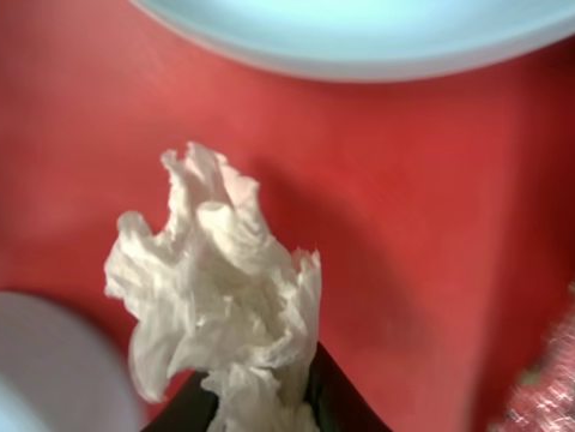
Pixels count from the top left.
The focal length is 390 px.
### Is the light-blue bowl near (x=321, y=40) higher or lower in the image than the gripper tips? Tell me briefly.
The light-blue bowl near (x=321, y=40) is higher in the image.

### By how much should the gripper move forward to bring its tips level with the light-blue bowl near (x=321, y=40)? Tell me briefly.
Around 3.4 centimetres to go.

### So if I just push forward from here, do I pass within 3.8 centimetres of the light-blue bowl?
no

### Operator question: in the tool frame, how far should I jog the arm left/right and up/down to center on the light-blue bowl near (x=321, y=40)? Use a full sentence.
It's 1.3 centimetres right and 7.0 centimetres up in the gripper's frame.

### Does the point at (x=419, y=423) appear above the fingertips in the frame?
No.

